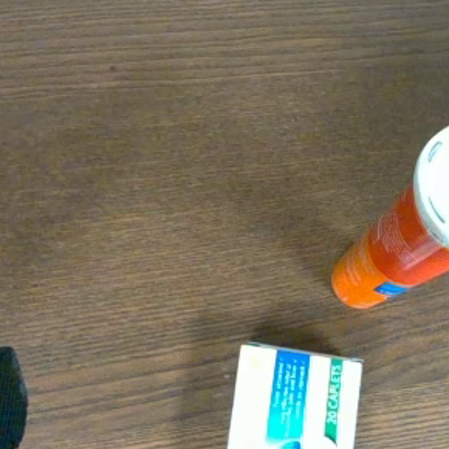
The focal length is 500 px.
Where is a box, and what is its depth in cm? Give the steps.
Position in the image: (294, 409)
Edges: (232, 407), (355, 422)
Span in the image = √((355 - 232)² + (422 - 407)²) = 124 px
Real span ≈ 5.0 cm
Depth = focal length × real span / span in the image = 500 × 5.0 / 124 = 20.2 cm
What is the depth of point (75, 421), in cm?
21.9
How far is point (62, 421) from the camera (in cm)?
21.8
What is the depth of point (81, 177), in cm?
25.6
